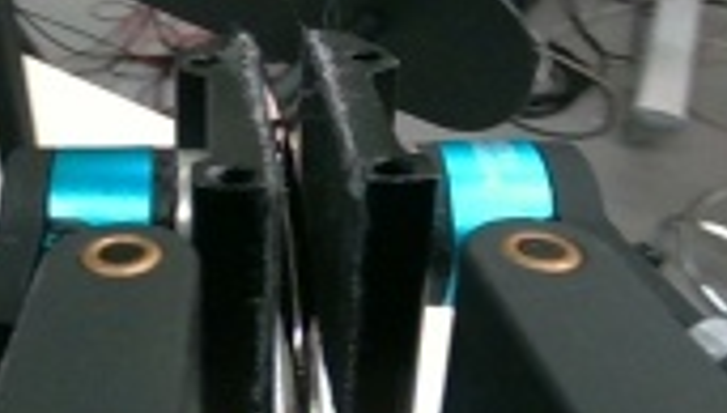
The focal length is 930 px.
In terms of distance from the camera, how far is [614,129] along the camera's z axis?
1540 millimetres

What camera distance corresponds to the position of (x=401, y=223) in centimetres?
8.7

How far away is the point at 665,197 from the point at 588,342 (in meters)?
1.42

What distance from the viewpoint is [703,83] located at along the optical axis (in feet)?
5.45

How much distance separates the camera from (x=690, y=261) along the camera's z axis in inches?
49.91

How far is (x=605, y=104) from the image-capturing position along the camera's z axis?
1.59 metres

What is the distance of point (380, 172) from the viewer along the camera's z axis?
0.286 feet

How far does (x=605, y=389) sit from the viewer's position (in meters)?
0.06

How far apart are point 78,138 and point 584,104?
1.28 meters

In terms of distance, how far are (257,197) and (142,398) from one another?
0.03m

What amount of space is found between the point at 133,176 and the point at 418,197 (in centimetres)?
2.9

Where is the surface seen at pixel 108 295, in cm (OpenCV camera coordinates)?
(-1.9, 0.7, 6.8)

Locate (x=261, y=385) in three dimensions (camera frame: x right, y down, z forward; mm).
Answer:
(-10, 17, 91)

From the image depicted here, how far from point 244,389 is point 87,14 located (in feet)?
5.53

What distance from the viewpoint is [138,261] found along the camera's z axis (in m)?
0.07

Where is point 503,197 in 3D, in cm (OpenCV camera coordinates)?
(1.3, -0.1, 9.4)

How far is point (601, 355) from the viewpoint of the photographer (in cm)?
6.7

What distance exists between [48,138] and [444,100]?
30.3cm
